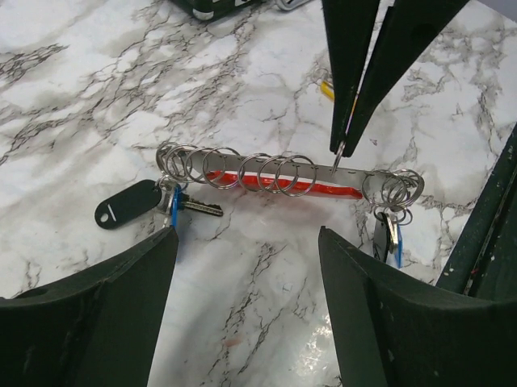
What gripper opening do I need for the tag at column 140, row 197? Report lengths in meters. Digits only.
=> 0.020
